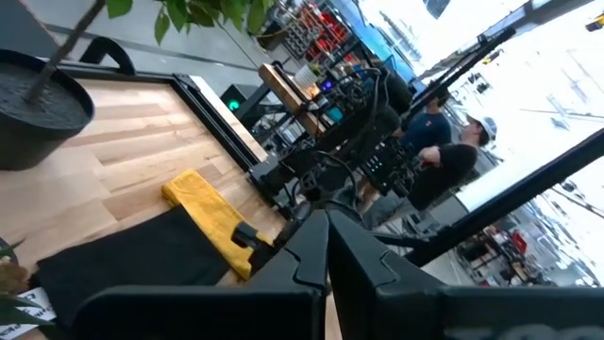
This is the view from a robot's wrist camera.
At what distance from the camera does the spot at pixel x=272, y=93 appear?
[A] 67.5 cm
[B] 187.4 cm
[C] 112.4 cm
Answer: B
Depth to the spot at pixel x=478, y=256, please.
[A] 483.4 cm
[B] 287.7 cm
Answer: A
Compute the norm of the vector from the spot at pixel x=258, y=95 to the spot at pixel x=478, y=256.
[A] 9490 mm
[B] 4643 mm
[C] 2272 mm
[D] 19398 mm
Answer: B
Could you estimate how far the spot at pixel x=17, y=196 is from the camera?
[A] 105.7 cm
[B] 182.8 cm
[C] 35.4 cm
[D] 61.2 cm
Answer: C
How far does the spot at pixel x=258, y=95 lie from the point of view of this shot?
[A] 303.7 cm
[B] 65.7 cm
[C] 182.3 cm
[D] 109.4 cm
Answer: C
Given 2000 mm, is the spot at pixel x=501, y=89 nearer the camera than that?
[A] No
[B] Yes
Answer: A
